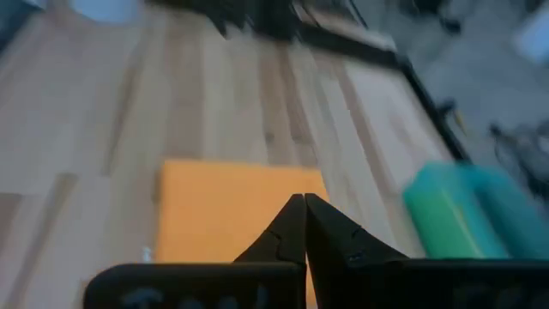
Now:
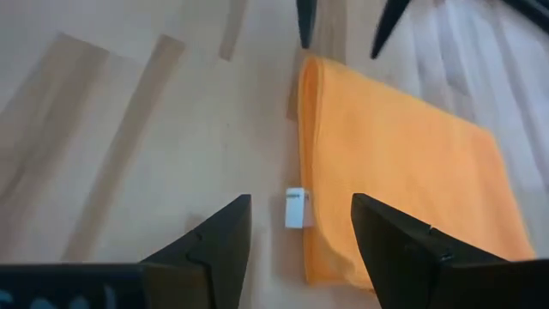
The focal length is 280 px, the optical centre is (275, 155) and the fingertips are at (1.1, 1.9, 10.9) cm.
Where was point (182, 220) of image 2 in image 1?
[76, 284]
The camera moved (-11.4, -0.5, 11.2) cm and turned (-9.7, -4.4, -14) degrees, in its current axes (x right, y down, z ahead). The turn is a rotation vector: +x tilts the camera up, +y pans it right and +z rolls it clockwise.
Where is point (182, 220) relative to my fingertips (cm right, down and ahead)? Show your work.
Match in image 1: (76, 284)
Lens distortion: small
Corrected for the turn = (76, 284) rotated by (9.7, 4.4, 14) degrees = (97, 182)
Parallax in x = 97 − 182 = -85 px
Pixels from centre = 97 − 275 = -178 px
Depth = (focal length × move right − pixels from centre × move ahead) ÷ parallax = (280 × (-11.4) − (-178) × 11.2) ÷ (-85) = (-3192 − (-1993.6)) ÷ (-85) = -1198.4 ÷ (-85) = 14.1 cm
Right of the camera = (x − centre x) × depth ÷ focal length = (182 − 275) × 14.1 ÷ 280 = -4.7 cm
Down from the camera = (y − centre y) × depth ÷ focal length = (220 − 155) × 14.1 ÷ 280 = 3.3 cm
Offset = (right, down, depth) − fingertips = (-4.7, 3.3, 14.1) − (1.1, 1.9, 10.9) = (-5.8, 1.4, 3.2) cm
If I closed now, would that point be between the fingertips? no
